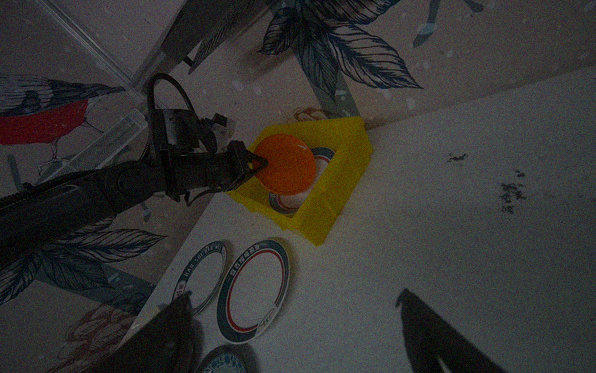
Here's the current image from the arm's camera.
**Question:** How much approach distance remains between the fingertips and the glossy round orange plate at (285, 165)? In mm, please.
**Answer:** about 412 mm

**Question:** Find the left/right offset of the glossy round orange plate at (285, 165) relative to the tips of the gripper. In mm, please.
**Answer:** 21 mm to the left

